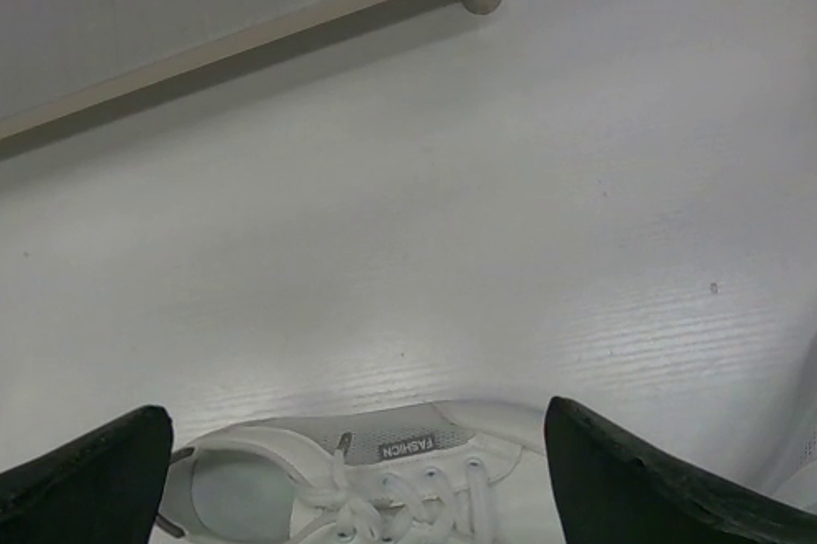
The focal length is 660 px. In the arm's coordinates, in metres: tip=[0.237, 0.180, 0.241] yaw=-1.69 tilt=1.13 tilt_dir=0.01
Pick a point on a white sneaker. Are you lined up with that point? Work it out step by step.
White sneaker: pixel (439, 486)
Where the gripper would land if it went straight down: (464, 456)
Error right in the picture ≈ -0.010 m
Error up in the picture ≈ -0.013 m
Picture right, in the arm's axes = (cos(yaw), sin(yaw)) = (cos(-1.69), sin(-1.69)) = (-0.119, -0.993)
Picture up, in the arm's axes = (-sin(yaw), cos(yaw)) = (0.993, -0.119)
Move = error right * picture right + error up * picture up = -0.010 * (-0.119, -0.993) + (-0.013) * (0.993, -0.119) = (-0.012, 0.011) m
Goal = tip + move = (0.237, 0.180) + (-0.012, 0.011) = (0.225, 0.191) m
Length of the move = sqrt((-0.012)^2 + 0.011^2) = 0.016 m
Lined up (within 0.02 m)? 0.016 < 0.02, so yes
